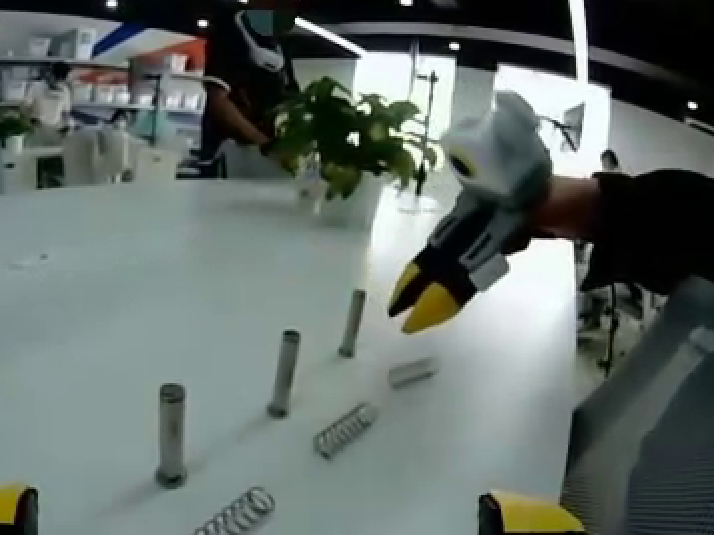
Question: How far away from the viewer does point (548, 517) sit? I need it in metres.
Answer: 0.086 metres.

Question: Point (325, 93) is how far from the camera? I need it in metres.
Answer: 0.890 metres.

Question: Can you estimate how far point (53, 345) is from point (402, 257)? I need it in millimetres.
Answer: 602 millimetres.

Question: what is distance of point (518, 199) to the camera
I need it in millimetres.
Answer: 307 millimetres.

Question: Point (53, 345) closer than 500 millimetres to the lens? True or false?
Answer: True.

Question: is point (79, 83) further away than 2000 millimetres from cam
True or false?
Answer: True.

